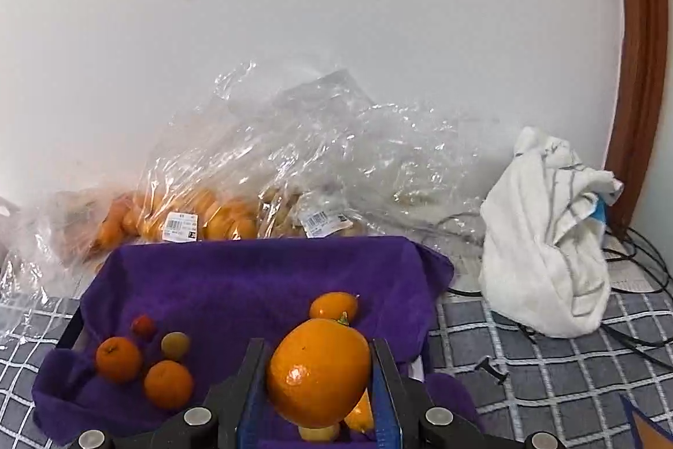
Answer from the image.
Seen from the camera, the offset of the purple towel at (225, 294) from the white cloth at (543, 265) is 27 cm left, 3 cm down and 10 cm forward.
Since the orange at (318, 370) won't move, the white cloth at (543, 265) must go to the left in the image to meet it.
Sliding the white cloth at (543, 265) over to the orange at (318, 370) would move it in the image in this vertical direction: down.
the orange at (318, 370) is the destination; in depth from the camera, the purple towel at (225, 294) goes closer
